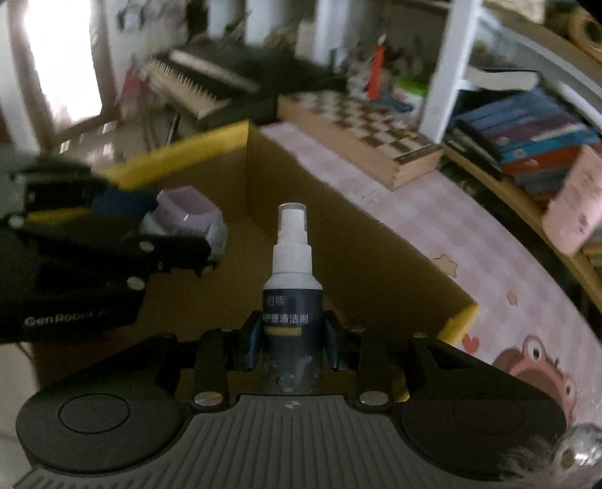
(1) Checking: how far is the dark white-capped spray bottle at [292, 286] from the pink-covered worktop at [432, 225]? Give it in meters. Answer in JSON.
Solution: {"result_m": 0.294}
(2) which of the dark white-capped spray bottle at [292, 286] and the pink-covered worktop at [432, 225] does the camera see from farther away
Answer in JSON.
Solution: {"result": "pink-covered worktop"}
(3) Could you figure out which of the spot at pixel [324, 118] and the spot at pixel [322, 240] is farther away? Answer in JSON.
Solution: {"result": "spot at pixel [324, 118]"}
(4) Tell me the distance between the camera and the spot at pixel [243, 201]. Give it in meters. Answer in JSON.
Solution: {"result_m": 0.302}
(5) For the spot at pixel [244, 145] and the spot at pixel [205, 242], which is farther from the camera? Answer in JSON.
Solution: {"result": "spot at pixel [244, 145]"}
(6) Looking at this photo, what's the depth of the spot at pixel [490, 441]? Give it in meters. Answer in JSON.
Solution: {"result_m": 0.035}
